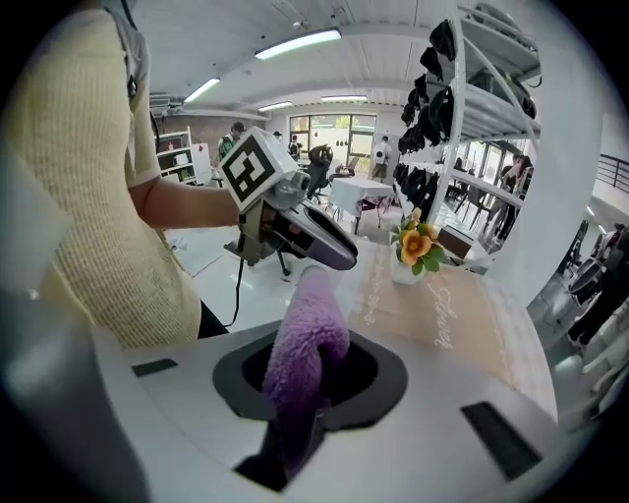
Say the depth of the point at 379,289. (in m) 0.294 m
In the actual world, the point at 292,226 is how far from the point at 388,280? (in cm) 26.1 cm
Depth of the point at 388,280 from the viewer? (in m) 0.314 m
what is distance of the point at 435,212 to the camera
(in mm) 606 mm
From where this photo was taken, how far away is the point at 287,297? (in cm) 119.1 cm
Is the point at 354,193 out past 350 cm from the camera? no
